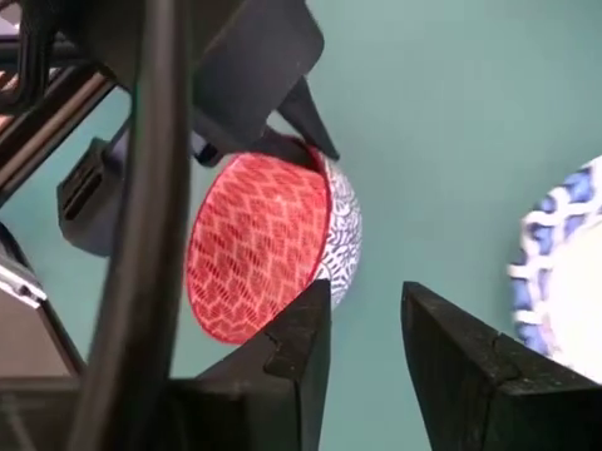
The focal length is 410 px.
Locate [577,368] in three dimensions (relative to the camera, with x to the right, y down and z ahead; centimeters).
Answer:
(16.4, 8.5, 22.7)

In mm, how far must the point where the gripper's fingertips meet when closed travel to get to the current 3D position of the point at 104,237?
105

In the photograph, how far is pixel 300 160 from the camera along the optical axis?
0.22m

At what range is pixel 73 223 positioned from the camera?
0.501 ft

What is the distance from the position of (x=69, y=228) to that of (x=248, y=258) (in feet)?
0.37

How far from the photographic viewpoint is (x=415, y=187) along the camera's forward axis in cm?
29.0

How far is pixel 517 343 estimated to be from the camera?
2.63 inches

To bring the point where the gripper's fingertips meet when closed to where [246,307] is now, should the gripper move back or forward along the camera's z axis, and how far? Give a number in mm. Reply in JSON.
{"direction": "forward", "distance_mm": 131}

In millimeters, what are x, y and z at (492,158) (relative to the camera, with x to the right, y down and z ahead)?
(136, -48, 279)

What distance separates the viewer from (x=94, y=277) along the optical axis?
351mm

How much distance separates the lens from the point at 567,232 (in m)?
0.23

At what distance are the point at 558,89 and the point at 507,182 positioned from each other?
78mm

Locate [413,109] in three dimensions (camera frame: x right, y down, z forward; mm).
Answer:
(85, -88, 303)

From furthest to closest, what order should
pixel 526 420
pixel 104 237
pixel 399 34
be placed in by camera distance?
pixel 399 34, pixel 104 237, pixel 526 420

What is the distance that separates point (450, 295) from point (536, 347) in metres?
0.07

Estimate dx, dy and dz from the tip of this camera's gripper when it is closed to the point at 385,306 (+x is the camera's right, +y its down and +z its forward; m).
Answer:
(0.041, 0.037, 0.171)

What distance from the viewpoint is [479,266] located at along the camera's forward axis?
26.7 cm

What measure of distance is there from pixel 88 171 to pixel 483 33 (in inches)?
11.43

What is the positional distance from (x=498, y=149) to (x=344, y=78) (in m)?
0.13

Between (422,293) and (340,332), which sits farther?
(340,332)

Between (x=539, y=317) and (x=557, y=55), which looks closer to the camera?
(x=539, y=317)

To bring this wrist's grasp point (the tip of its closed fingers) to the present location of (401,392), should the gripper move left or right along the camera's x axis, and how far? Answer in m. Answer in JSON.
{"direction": "right", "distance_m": 0.049}

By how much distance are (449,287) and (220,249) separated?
0.15 meters

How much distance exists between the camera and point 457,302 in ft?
0.87

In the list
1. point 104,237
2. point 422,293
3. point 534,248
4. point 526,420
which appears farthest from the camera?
point 534,248

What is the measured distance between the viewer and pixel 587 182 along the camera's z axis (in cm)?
21.8

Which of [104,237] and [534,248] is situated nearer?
[104,237]
